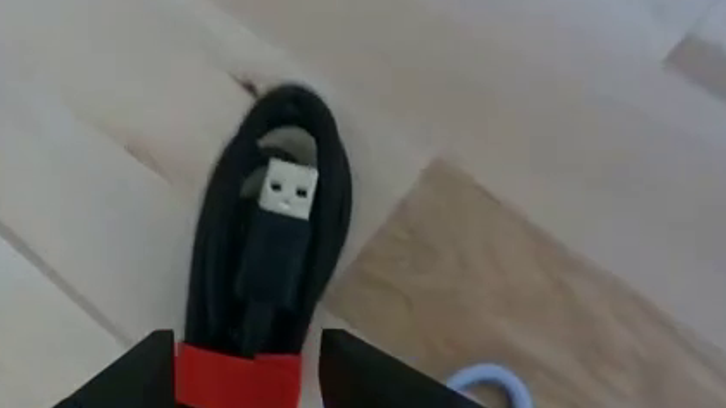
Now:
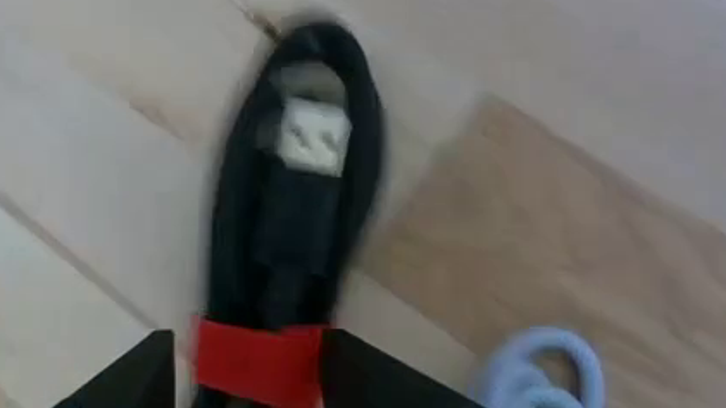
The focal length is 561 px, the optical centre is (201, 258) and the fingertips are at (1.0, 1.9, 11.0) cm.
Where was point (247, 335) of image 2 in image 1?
[224, 359]
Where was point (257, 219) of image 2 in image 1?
[235, 256]
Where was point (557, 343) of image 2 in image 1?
[494, 377]
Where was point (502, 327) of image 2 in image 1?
[446, 361]
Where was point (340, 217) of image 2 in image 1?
[309, 258]
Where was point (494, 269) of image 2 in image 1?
[440, 309]
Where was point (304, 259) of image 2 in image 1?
[277, 294]
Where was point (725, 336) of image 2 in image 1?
[631, 375]
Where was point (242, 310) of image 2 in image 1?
[219, 338]
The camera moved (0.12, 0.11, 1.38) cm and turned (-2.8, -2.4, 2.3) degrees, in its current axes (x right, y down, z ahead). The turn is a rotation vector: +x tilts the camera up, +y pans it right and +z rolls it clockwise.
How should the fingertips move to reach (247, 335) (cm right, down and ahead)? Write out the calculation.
Same point in image 1: (224, 359)
Lens distortion: small
Corrected for the turn = (224, 359) rotated by (2.8, 2.4, -2.3) degrees = (251, 330)
Shift in y = 330 - 335 = -5 px, too small to triangulate
Estimated depth ≈ 11.0 cm
Right of the camera = (x - centre x) · depth / focal length = (247 - 201) · 11.0 / 561 = 0.9 cm
Down from the camera = (y - centre y) · depth / focal length = (335 - 258) · 11.0 / 561 = 1.5 cm
From the fingertips = (right, down, depth) - fingertips = (0.9, 1.5, 11.0) - (1.0, 1.9, 11.0) = (-0.1, -0.4, 0.0) cm
Between the fingers? yes
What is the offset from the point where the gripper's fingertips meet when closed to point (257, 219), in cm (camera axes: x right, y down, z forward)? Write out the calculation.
Same point in image 1: (235, 256)
Lens distortion: small
Corrected for the turn = (235, 256) rotated by (2.8, 2.4, -2.3) degrees = (258, 227)
Shift in y = 227 - 219 = 8 px, too small to triangulate
Estimated depth ≈ 11.4 cm
Right of the camera = (x - centre x) · depth / focal length = (257 - 201) · 11.4 / 561 = 1.1 cm
Down from the camera = (y - centre y) · depth / focal length = (219 - 258) · 11.4 / 561 = -0.8 cm
From the fingertips = (right, down, depth) - fingertips = (1.1, -0.8, 11.4) - (1.0, 1.9, 11.0) = (0.1, -2.7, 0.4) cm
Between the fingers? no
